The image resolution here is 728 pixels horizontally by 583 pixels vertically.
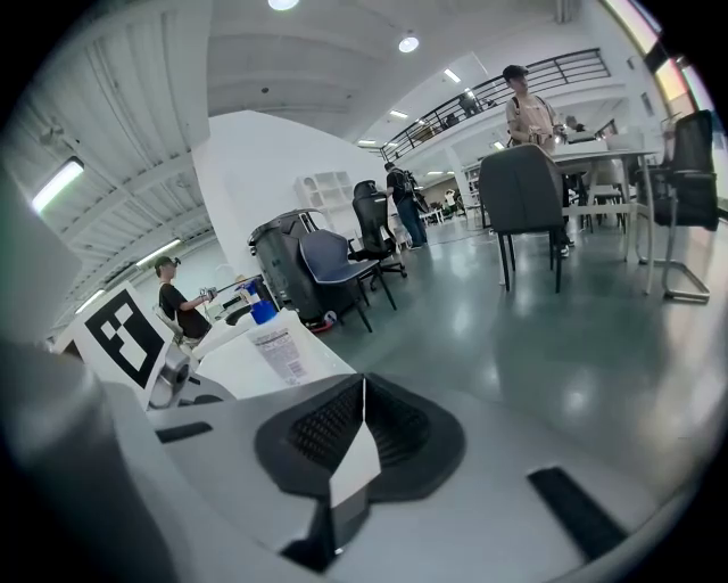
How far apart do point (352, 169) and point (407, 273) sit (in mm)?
2403

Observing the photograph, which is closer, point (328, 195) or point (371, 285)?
point (371, 285)

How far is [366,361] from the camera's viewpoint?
87.6 cm

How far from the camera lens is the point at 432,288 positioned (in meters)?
1.353

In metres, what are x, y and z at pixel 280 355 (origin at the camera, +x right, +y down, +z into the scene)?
(-0.104, 0.081, 0.192)

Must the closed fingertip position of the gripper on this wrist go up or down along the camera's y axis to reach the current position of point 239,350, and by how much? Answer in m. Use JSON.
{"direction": "down", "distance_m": 0.139}

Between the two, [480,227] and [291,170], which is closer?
[291,170]

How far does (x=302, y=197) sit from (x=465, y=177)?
420.5 centimetres

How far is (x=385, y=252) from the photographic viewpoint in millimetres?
1737

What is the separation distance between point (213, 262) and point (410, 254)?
12.723 ft

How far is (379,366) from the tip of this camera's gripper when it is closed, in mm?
783

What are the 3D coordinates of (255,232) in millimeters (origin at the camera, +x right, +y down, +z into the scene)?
(-862, -450, 1185)

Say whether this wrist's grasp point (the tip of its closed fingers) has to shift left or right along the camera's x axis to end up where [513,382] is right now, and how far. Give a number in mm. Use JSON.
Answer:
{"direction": "right", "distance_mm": 534}

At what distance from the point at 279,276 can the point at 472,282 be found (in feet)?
5.033

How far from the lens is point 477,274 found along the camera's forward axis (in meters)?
1.256

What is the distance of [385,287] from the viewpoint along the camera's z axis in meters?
1.239

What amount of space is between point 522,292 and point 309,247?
147.6 cm

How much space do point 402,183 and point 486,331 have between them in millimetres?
2549

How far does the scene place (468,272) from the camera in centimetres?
135.9

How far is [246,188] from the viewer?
1845 millimetres

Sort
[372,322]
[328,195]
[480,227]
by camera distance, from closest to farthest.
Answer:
[372,322] < [328,195] < [480,227]

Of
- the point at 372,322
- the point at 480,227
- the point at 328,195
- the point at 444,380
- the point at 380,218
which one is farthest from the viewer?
the point at 480,227

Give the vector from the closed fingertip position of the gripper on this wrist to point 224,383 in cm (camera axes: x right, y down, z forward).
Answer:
(-32.1, 16.5, 19.9)

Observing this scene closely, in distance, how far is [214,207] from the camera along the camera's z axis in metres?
1.210

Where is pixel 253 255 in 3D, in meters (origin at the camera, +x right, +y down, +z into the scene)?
(-1.069, -0.329, 1.462)

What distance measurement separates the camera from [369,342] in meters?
1.029

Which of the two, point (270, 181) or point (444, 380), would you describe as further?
point (270, 181)
